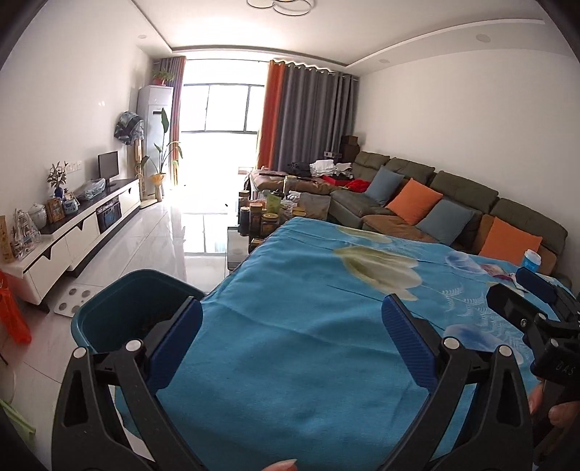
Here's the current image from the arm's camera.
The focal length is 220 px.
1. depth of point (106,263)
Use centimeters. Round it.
Approx. 127 cm.
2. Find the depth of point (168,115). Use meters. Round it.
Approx. 2.55 m.
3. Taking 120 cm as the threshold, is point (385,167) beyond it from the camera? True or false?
True.
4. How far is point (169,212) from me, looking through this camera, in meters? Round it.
Approx. 2.39 m.
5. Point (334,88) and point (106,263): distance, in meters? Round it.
Approx. 3.92 m.
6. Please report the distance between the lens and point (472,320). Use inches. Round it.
Approx. 8 in.
